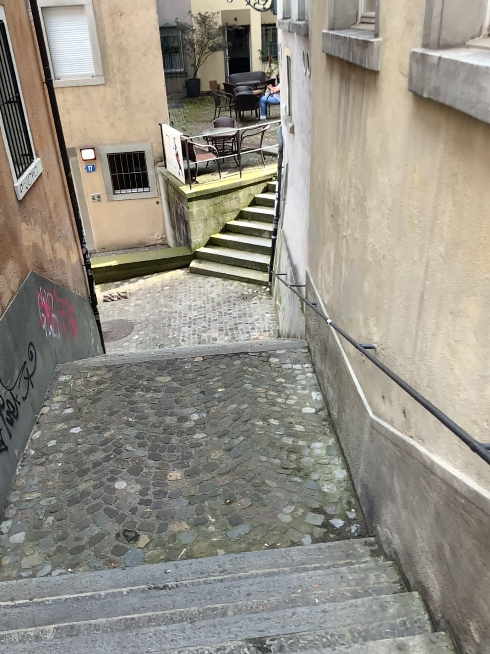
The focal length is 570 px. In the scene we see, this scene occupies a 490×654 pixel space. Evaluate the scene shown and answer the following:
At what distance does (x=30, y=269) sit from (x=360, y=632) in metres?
3.88

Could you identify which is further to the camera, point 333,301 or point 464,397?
point 333,301

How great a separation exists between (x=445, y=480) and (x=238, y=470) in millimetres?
2114

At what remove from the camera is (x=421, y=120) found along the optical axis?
6.98 feet

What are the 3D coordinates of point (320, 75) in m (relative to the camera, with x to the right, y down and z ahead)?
(0.52, -1.74, 3.90)

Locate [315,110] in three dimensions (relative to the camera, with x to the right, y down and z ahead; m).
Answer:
(0.51, -1.57, 4.06)

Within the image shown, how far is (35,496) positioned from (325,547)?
1.98m

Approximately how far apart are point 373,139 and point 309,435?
7.66 feet

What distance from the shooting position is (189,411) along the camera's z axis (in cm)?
464

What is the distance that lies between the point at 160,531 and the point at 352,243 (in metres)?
2.12

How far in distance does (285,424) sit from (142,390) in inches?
52.4

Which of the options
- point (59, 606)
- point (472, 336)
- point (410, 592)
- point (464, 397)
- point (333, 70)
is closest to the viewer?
point (472, 336)

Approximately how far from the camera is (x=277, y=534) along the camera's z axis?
345 centimetres

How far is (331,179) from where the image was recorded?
3.81 metres

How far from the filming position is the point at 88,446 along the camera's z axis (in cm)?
430

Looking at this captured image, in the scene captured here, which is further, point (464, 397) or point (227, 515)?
point (227, 515)

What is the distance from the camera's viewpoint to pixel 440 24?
2.02m

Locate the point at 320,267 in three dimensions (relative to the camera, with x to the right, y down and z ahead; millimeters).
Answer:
(582, -459, 4353)

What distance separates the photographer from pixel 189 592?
284 cm

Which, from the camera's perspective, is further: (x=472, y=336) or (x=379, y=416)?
(x=379, y=416)

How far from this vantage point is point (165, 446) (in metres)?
4.28

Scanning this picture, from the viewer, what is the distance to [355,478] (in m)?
3.71

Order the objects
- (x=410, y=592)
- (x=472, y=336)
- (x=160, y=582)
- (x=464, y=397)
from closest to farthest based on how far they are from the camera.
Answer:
(x=472, y=336), (x=464, y=397), (x=410, y=592), (x=160, y=582)
